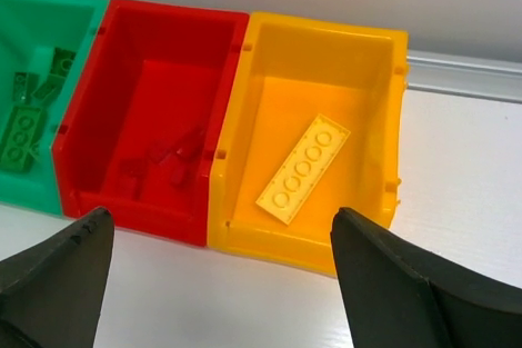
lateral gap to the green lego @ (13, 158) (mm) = 192 to the left
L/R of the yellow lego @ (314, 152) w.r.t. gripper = right
